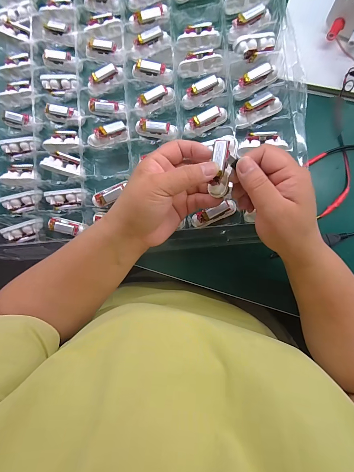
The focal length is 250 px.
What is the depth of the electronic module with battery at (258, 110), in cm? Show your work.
Opposite edges: (235, 122), (281, 102)
Real span ≈ 6.7 cm
Apparent span = sqrt((281 - 235)^2 + (122 - 102)^2) = 50 px
Depth = focal length * real span / apparent span = 250 * 6.7 / 50 = 33.5 cm
